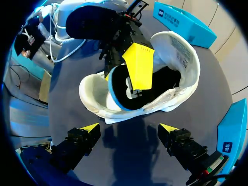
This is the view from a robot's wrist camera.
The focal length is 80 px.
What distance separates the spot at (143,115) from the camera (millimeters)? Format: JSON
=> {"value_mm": 192}
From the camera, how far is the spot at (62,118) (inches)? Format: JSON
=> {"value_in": 7.5}
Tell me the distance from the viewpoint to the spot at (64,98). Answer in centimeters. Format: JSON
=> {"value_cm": 20.9}
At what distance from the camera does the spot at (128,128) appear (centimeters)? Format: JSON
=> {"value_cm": 18.5}
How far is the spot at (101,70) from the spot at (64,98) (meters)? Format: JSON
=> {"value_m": 0.159}
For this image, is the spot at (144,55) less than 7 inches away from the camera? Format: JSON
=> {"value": true}
